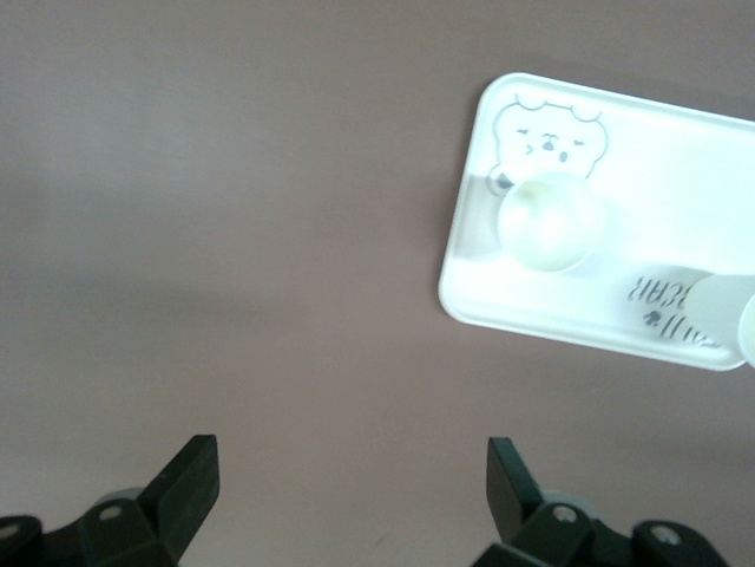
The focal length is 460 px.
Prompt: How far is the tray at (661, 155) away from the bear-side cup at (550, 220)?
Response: Estimated: 4.4 in.

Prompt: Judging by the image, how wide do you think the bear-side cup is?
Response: The bear-side cup: about 3.5 in.

